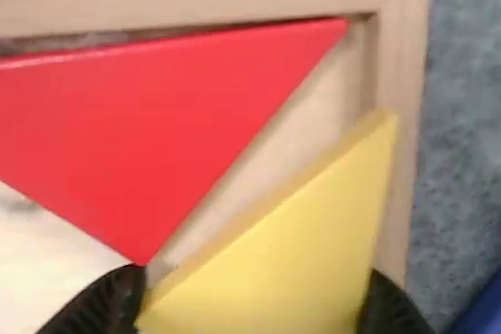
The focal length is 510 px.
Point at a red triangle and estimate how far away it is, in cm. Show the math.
Position in the image: (100, 120)
Edge pixels: (98, 48), (123, 254)
Size in the image = √((123 − 98)² + (254 − 48)²) = 208 px
Physical size ≈ 4.5 cm
Depth = focal length × physical size / size in the image = 510 × 4.5 / 208 = 11.0 cm
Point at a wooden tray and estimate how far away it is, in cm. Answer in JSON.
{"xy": [404, 41], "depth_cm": 10.2}
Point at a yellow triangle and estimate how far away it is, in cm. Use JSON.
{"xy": [286, 323], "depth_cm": 11.3}
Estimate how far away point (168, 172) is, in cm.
10.9
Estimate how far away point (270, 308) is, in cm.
11.1
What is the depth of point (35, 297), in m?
0.128
